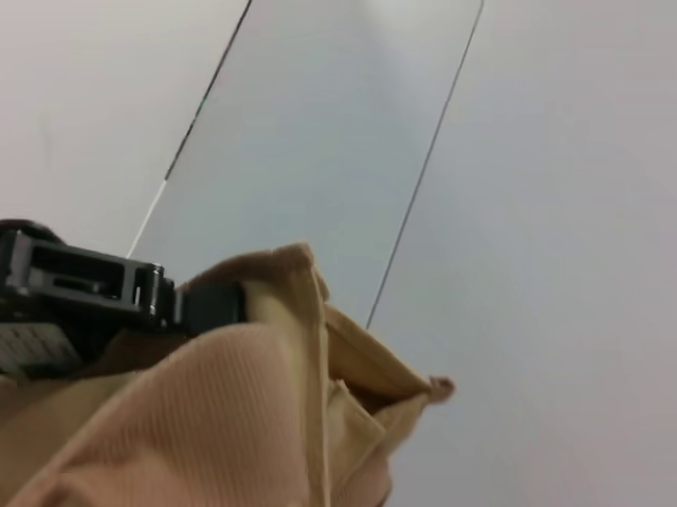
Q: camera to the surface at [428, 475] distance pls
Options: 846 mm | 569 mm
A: 569 mm
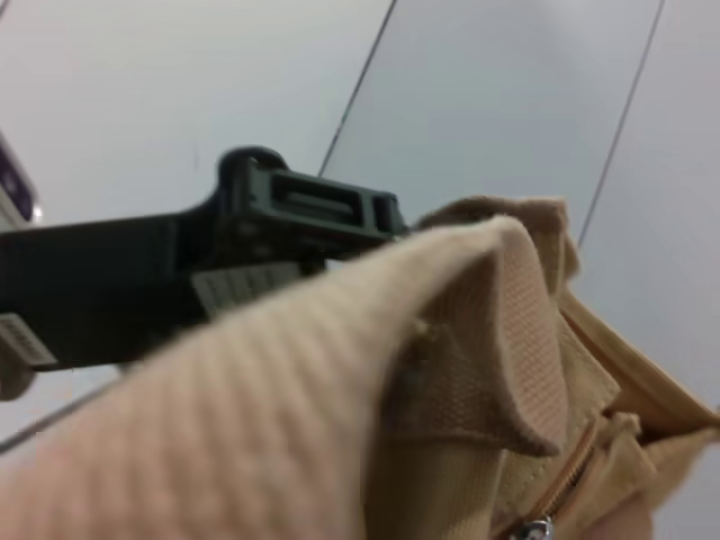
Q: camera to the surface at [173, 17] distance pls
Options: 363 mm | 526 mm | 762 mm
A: 762 mm
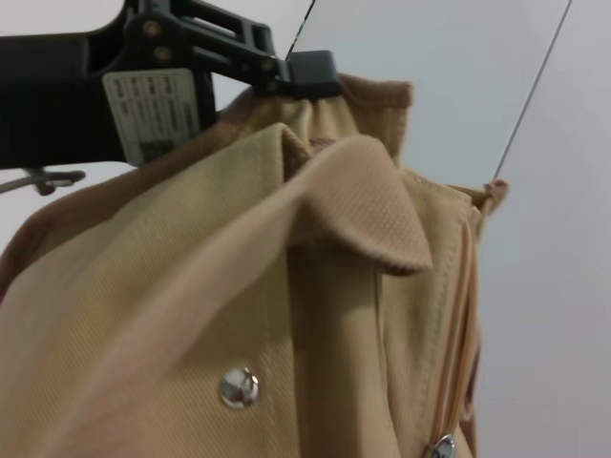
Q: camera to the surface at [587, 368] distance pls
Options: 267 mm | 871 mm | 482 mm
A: 482 mm
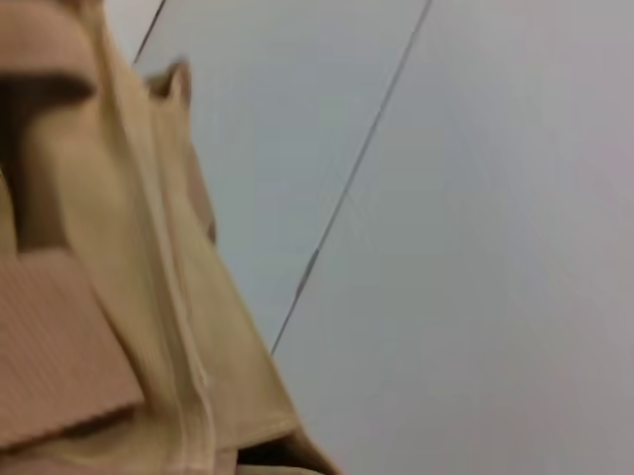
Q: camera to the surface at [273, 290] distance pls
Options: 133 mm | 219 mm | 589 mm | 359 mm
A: 589 mm
